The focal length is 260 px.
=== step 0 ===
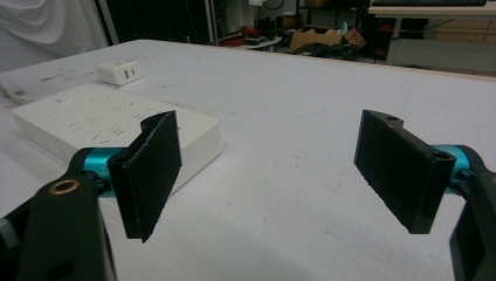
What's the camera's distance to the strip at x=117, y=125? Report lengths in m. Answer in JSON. {"value_m": 0.215}
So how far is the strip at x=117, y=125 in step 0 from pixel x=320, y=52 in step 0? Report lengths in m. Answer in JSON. {"value_m": 1.622}
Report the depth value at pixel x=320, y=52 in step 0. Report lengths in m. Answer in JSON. {"value_m": 1.628}
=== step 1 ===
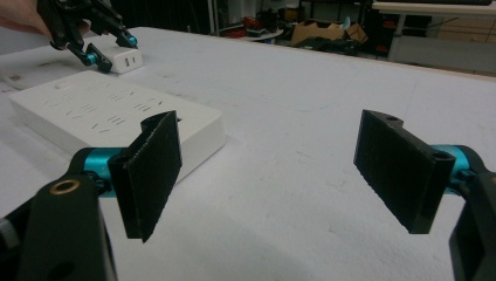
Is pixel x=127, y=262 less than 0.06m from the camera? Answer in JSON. {"value": false}
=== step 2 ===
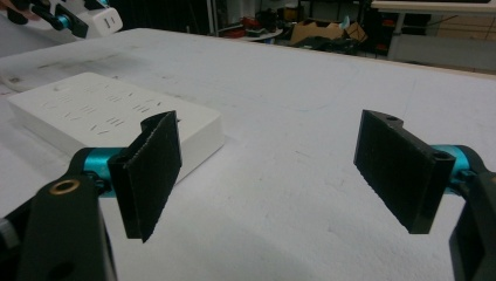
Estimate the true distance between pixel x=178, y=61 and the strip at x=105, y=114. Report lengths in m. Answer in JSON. {"value_m": 0.236}
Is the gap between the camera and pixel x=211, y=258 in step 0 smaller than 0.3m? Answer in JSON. {"value": true}
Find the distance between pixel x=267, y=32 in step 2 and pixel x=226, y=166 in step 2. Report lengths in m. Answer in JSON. {"value_m": 2.927}
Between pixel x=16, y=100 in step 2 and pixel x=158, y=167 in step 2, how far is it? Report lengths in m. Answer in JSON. {"value_m": 0.250}
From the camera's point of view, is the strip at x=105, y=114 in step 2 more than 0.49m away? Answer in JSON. {"value": false}
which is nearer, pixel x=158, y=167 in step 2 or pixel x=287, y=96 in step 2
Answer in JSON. {"value": "pixel x=158, y=167 in step 2"}
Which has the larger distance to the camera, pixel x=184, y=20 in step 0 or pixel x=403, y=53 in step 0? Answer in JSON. {"value": "pixel x=184, y=20 in step 0"}
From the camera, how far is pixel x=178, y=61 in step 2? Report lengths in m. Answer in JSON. {"value_m": 0.421}
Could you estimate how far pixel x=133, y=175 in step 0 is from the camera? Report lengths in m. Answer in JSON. {"value_m": 0.071}
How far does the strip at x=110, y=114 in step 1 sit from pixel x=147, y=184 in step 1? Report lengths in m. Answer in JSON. {"value_m": 0.159}
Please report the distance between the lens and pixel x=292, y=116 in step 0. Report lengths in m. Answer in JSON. {"value_m": 0.270}
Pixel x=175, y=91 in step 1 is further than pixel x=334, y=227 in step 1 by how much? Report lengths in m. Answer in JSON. {"value_m": 0.170}
